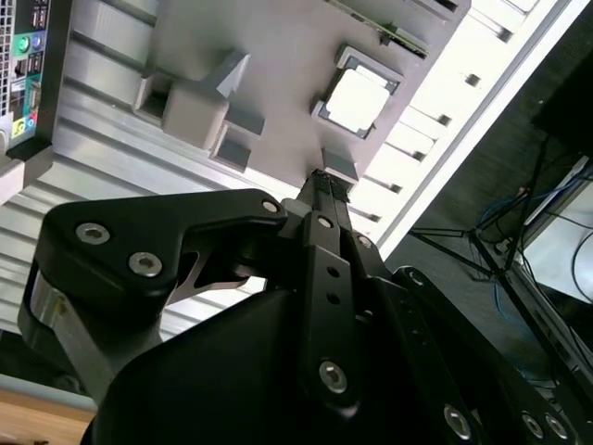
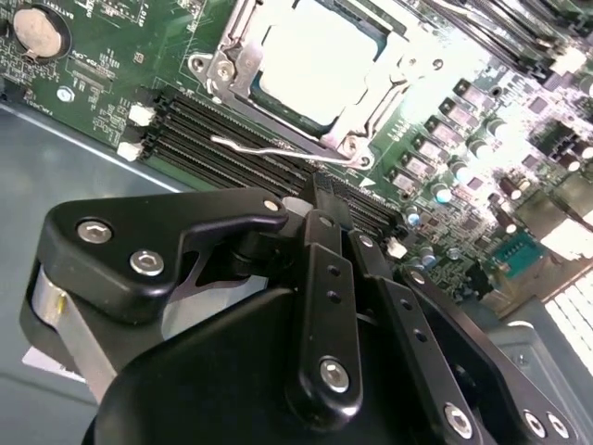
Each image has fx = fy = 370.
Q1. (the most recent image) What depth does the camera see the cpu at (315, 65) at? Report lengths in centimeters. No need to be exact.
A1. About 16 centimetres.

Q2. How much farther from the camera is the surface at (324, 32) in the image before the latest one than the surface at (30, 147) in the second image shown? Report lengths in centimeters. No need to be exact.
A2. 12 centimetres.

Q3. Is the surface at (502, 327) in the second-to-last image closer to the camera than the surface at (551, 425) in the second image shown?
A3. No.

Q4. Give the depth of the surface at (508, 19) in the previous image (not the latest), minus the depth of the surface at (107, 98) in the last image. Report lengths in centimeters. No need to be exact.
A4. 11 centimetres.

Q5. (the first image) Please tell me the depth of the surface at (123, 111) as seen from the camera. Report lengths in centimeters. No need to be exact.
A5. About 34 centimetres.

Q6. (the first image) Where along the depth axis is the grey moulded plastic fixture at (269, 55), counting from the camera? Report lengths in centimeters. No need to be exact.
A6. About 30 centimetres.

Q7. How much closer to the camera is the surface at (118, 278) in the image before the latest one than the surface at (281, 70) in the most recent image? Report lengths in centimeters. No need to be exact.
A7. 9 centimetres.

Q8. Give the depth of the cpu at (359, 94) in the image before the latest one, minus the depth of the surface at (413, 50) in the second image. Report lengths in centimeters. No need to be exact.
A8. 15 centimetres.

